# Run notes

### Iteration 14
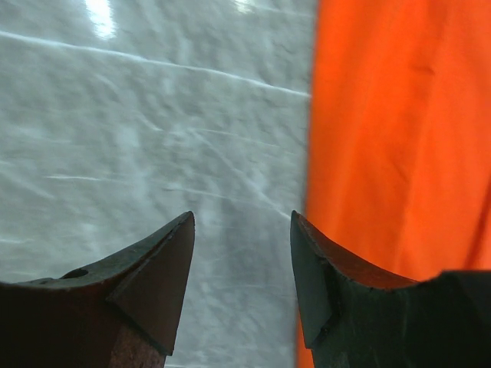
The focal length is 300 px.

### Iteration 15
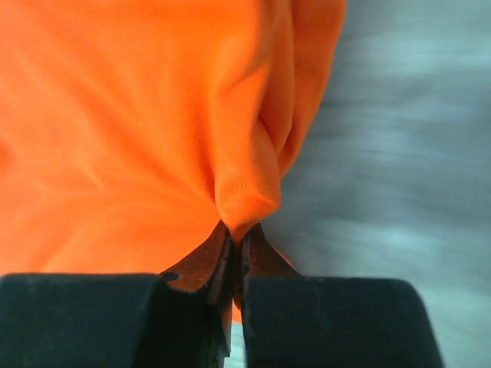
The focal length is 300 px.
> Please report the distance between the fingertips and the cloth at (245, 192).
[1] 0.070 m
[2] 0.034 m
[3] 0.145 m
2
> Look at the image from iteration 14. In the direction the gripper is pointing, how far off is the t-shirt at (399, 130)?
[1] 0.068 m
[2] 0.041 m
1
